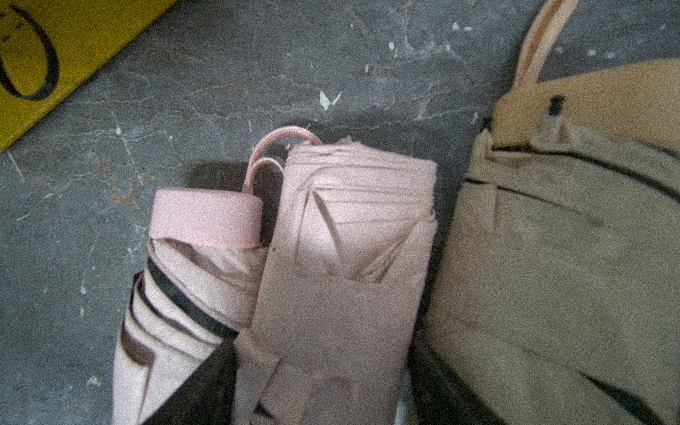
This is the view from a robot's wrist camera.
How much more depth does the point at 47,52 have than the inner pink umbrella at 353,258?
About 34 mm further away.
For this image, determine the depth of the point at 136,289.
Maybe 105 mm.
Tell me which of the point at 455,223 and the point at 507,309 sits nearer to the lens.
The point at 507,309 is the nearer one.
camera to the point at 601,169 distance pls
Estimated at 71 mm.
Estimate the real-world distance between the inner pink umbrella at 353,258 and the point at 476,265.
Estimated: 47 mm.
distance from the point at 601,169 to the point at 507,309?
Looks like 48 mm.
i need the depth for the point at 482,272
86 mm from the camera.
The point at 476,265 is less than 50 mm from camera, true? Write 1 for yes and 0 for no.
0
